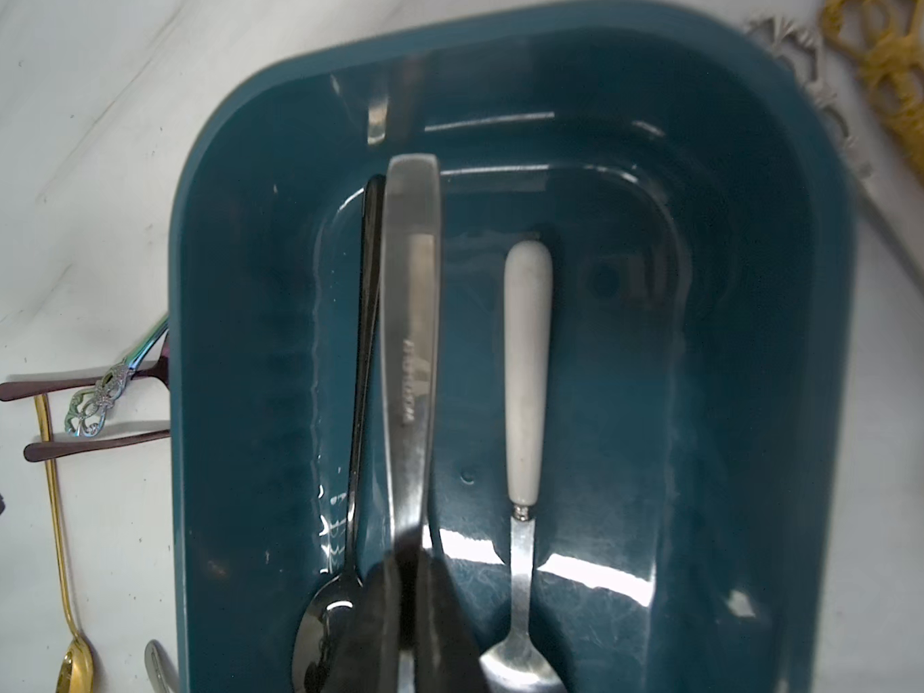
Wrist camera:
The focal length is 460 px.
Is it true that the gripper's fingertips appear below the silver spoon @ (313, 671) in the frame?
no
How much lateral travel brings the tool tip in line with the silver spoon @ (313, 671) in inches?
0.5 inches left
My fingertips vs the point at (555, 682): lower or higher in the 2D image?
higher
